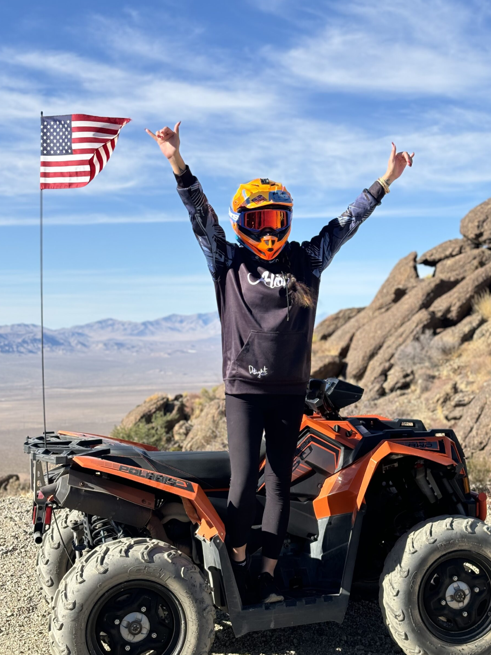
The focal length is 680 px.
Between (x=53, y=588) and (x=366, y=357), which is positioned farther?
(x=366, y=357)

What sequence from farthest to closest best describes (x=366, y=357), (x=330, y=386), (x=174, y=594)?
(x=366, y=357)
(x=330, y=386)
(x=174, y=594)

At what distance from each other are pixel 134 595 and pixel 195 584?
332mm

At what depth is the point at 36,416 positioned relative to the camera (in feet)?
163

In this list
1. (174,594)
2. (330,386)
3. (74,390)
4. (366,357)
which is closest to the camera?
(174,594)

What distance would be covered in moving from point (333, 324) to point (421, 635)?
19.4 meters

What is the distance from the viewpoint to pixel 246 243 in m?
4.09

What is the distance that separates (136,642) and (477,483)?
696cm

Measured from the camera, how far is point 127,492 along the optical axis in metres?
3.83

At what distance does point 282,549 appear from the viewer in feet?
14.4

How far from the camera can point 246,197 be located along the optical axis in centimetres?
403

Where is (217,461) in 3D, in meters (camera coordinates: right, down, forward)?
(-0.18, 0.83, 4.23)

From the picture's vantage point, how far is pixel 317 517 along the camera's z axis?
428cm

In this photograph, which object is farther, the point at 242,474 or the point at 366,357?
the point at 366,357

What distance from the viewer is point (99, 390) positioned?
76750 millimetres

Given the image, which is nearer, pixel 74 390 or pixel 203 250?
pixel 203 250

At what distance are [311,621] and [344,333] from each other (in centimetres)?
1778

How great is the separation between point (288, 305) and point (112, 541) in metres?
1.62

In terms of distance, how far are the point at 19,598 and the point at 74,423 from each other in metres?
39.2

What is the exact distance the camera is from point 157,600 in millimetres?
3689

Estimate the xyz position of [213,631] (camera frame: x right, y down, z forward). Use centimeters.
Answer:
(-17, 166, 372)

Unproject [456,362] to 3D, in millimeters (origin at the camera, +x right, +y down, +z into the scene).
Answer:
(5462, 900, 17672)

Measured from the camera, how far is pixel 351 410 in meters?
16.0
